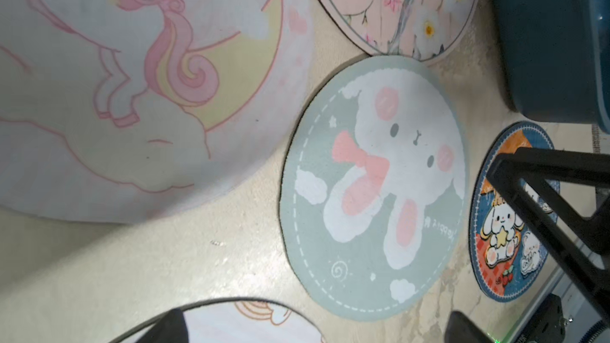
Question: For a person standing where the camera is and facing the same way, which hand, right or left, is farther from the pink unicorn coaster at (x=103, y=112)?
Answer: right

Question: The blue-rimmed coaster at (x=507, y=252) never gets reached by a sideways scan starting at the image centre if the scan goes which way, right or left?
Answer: left

